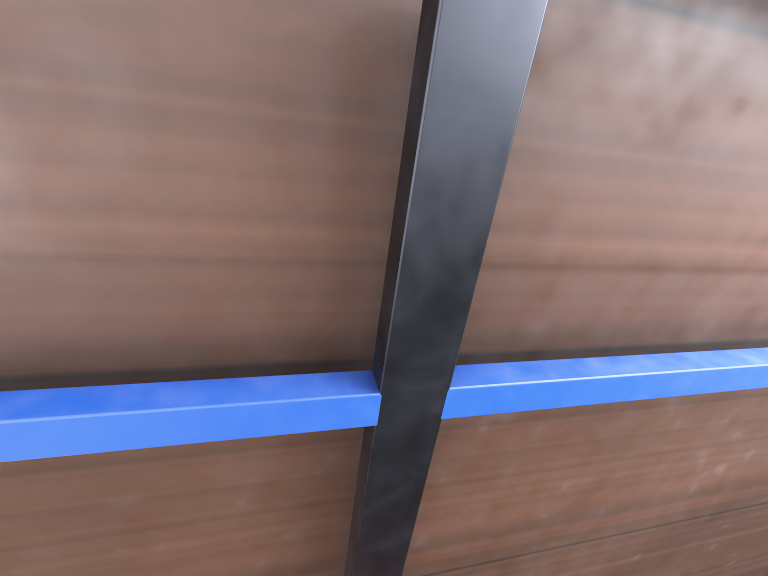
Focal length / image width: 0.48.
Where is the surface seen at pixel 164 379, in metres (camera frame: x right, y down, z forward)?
(-0.180, 0.075, 0.314)

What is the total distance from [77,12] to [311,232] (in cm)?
17.2

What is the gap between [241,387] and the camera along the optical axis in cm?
28.4

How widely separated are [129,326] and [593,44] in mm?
396

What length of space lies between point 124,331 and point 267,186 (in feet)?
0.509

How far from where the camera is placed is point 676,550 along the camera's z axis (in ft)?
2.493

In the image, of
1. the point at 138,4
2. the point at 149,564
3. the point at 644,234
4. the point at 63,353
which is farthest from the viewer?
the point at 149,564

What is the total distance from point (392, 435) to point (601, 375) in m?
0.202

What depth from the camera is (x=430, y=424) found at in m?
0.326

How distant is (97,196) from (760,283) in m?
0.649

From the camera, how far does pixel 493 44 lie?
0.663 feet

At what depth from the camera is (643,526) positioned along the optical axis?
67.0 centimetres

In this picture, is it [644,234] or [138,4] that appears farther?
[644,234]

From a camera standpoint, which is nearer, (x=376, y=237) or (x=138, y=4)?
(x=138, y=4)

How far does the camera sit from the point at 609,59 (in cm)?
28.1

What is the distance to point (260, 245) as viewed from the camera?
0.282 m

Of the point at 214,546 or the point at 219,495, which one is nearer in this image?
the point at 219,495

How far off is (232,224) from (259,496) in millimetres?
297

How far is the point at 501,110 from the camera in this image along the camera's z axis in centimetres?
21.9

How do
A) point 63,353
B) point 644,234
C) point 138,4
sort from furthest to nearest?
point 644,234, point 63,353, point 138,4

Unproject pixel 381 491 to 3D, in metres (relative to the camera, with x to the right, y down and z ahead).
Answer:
(-0.002, 0.187, 0.352)

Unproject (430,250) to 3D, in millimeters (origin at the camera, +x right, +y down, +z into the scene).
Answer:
(30, -24, 249)

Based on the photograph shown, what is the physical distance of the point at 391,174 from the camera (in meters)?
0.281
